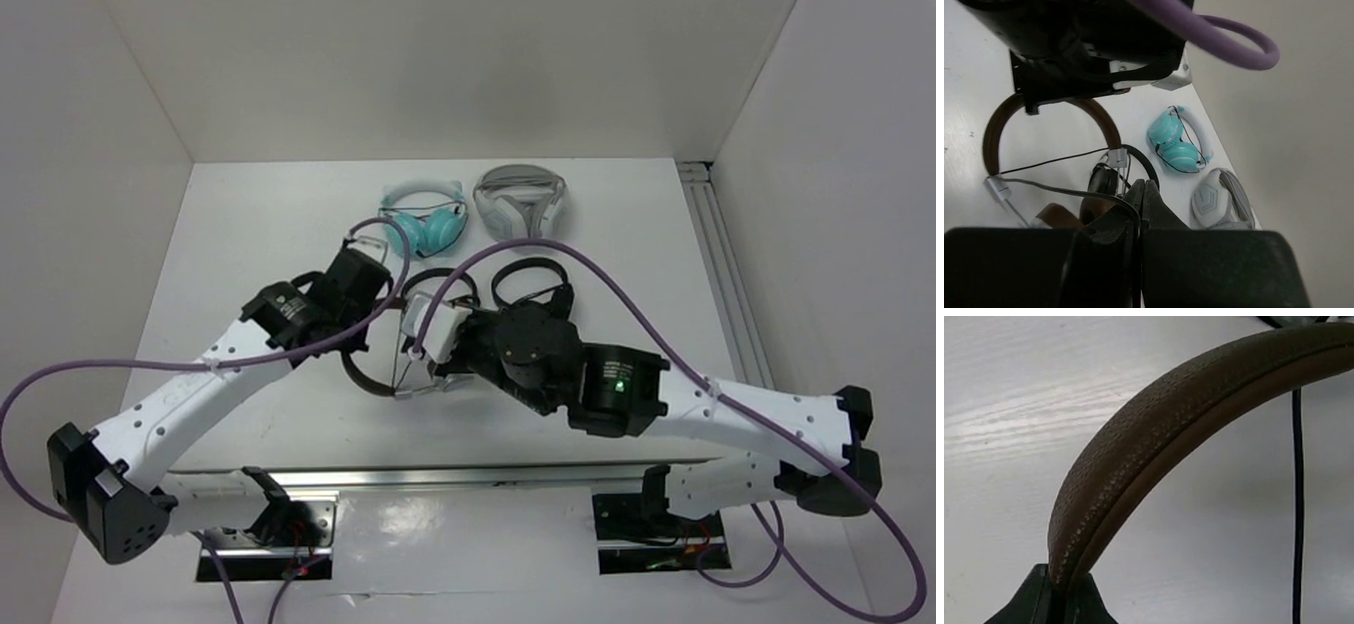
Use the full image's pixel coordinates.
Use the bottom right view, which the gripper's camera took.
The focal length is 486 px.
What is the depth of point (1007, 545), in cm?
33.8
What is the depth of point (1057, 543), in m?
0.117
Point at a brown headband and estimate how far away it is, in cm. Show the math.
Position in the image: (1157, 433)
Opposite edges: (1048, 529), (1330, 323)
Size in the image = sqrt((1330 - 1048)**2 + (529 - 323)**2) = 349 px
True size ~ 8.3 cm
Distance from the camera = focal length * true size / size in the image = 486 * 8.3 / 349 = 11.6 cm
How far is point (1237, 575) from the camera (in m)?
0.314
